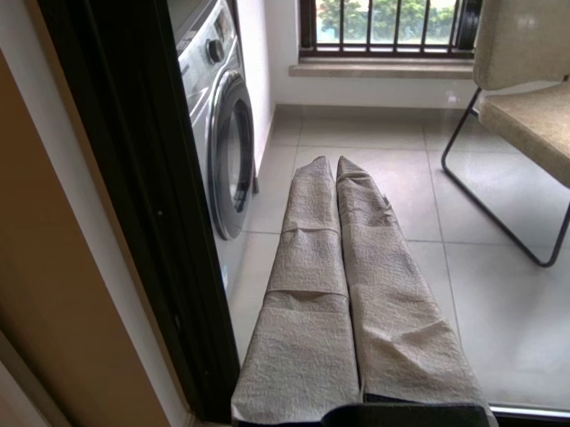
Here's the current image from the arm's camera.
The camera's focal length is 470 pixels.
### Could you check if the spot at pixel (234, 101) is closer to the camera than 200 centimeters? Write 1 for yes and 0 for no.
1

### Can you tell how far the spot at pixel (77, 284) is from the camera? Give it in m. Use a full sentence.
From the viewpoint of this photo, the spot at pixel (77, 284) is 0.722 meters away.

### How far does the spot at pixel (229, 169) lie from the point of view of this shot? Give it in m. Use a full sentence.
From the viewpoint of this photo, the spot at pixel (229, 169) is 1.340 meters away.

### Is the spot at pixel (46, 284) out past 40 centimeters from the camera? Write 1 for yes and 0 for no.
1

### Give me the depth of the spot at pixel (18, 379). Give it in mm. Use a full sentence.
The depth of the spot at pixel (18, 379) is 847 millimeters.

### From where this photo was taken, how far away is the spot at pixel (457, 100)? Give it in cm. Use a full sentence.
The depth of the spot at pixel (457, 100) is 206.9 centimeters.

